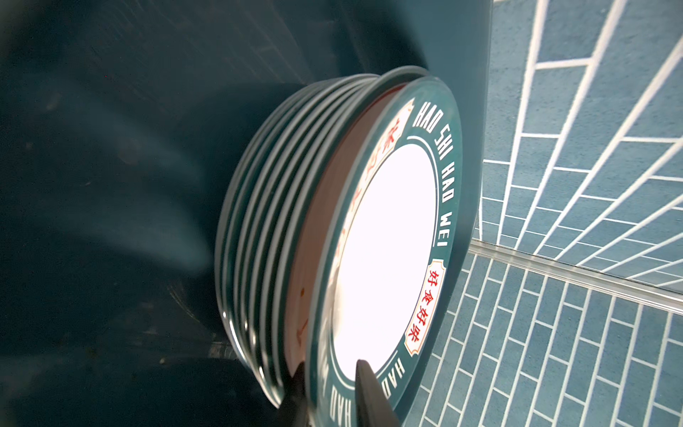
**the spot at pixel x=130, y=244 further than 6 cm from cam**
yes

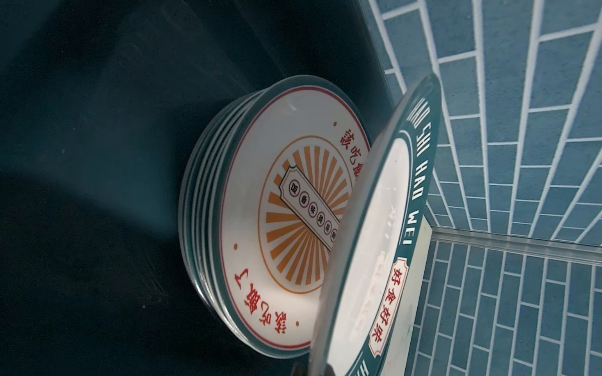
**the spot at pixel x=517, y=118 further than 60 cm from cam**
no

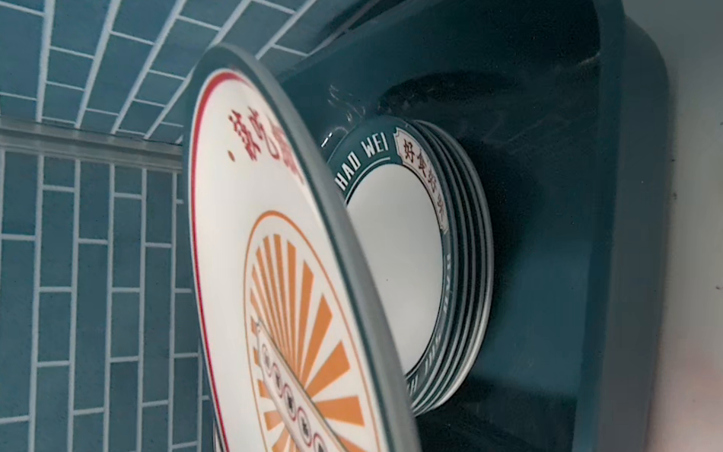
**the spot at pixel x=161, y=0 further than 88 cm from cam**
no

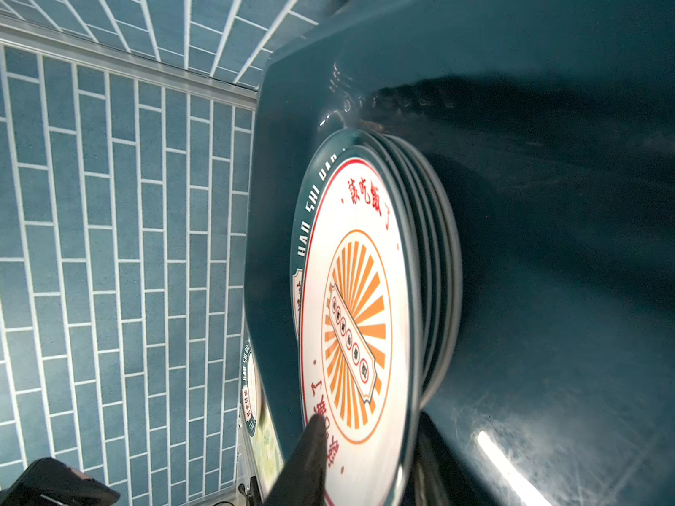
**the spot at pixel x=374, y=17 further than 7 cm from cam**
yes

